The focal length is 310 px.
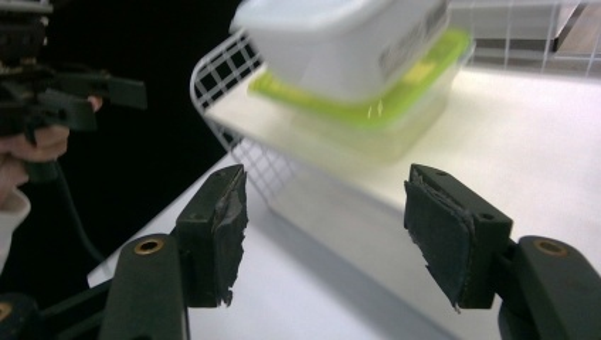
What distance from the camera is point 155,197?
1.07 m

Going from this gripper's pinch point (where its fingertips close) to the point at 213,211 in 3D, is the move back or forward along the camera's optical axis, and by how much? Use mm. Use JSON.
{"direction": "back", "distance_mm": 39}

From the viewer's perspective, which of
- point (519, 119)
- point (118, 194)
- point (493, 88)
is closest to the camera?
point (519, 119)

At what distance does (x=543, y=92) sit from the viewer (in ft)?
0.71

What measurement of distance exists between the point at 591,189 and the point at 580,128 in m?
0.05

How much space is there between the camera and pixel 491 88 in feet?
0.78

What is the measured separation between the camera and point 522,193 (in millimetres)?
176

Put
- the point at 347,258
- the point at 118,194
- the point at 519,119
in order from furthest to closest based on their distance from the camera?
the point at 118,194 → the point at 347,258 → the point at 519,119

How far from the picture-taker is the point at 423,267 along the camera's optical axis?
345 mm

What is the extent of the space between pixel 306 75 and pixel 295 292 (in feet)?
0.97

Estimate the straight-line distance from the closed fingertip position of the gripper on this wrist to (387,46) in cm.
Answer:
10.9

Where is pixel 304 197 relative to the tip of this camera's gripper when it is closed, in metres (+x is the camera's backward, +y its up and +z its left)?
(-0.371, -0.037, 0.002)

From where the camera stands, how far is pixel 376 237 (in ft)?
1.28

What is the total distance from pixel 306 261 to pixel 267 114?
21.1cm

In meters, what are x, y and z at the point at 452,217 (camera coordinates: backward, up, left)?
(-0.076, -0.012, -0.038)

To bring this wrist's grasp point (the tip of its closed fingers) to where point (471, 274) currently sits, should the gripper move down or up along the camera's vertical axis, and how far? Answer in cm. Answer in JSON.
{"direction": "down", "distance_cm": 1.8}

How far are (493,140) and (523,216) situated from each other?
0.06 metres

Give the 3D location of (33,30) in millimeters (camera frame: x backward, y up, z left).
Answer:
(-258, 117, 224)

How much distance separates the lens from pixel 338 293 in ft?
1.23

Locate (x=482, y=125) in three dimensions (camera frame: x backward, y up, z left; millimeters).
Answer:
(-218, 32, -130)

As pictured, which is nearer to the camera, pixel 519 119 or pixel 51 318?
pixel 51 318

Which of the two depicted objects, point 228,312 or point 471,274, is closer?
point 471,274

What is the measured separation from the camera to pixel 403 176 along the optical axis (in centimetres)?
21.0

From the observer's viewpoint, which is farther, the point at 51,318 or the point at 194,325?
the point at 194,325

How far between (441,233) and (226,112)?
322 millimetres

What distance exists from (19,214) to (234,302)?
26.7 cm

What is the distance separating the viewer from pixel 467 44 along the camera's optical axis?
8.02 inches
